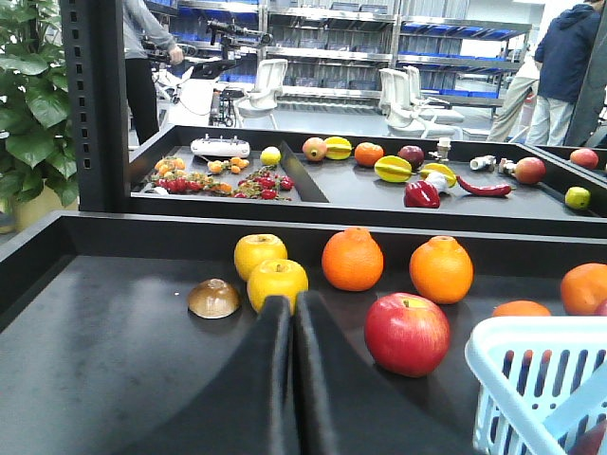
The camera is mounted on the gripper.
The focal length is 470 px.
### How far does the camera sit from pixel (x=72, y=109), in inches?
About 28.9 inches.

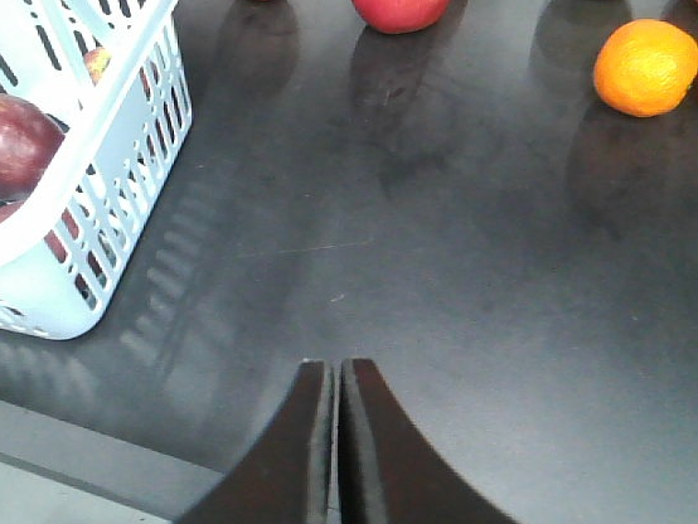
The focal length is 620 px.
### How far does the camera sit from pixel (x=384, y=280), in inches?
About 17.2 inches.

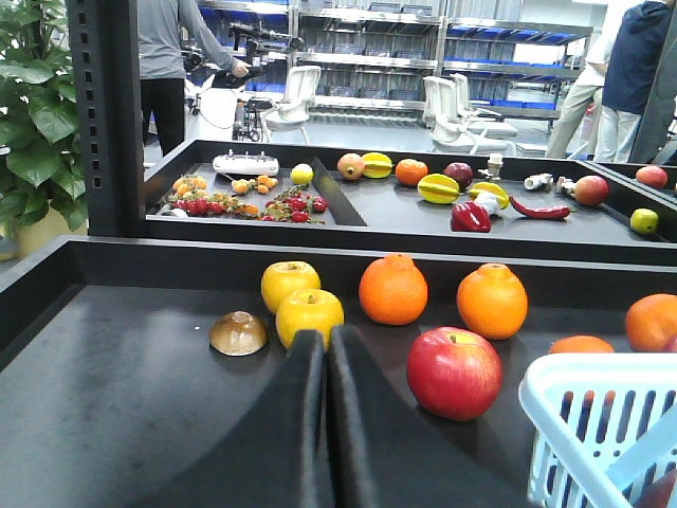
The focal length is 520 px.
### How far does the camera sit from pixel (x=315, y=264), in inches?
About 30.0 inches.

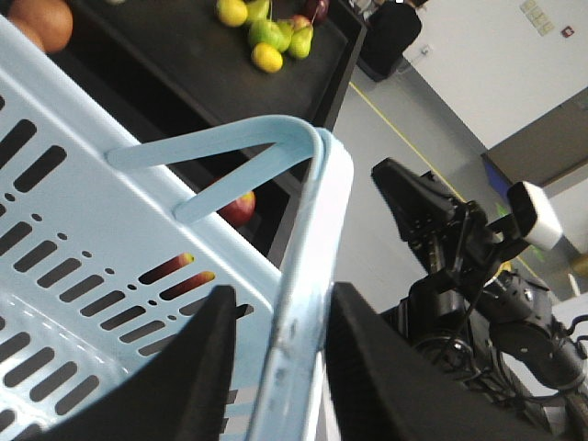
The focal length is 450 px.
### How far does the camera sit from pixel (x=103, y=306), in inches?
About 11.7 inches.

